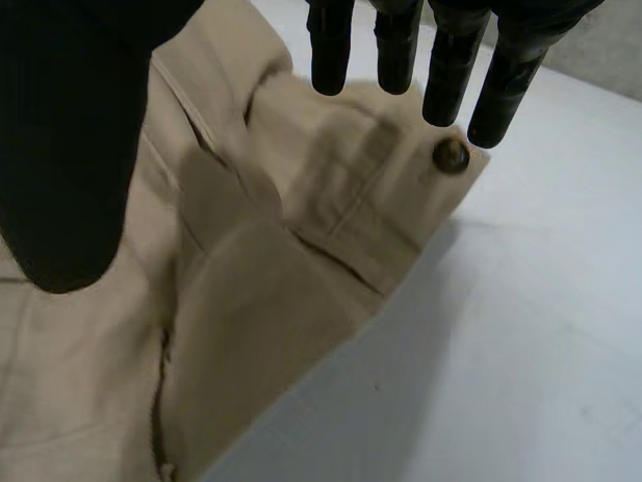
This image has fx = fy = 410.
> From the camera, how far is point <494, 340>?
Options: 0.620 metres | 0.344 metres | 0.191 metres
0.191 metres
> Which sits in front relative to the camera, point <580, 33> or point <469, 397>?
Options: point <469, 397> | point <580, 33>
point <469, 397>
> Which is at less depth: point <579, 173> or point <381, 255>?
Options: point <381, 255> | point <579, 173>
point <381, 255>
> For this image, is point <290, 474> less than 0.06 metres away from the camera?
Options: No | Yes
No
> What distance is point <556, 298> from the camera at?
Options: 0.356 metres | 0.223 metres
0.223 metres
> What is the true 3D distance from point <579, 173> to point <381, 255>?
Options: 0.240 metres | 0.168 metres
0.240 metres
